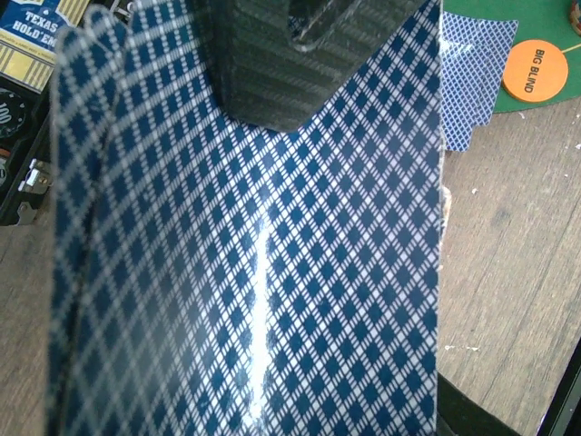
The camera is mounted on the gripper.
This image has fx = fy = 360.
Comparing the point at (31, 54) with the point at (225, 207), the nearer to the camera is the point at (225, 207).
Comparing the point at (222, 382) with the point at (544, 249), the nearer to the camera is the point at (222, 382).
The point at (490, 400) lies at roughly 26.2cm from the camera.
From the viewpoint of this photo, the point at (12, 180) is 26.5cm away.
distance from the point at (12, 180) to the point at (222, 382) is roughly 29.7cm
The point at (31, 54) and the point at (484, 295) are 39.8cm apart.
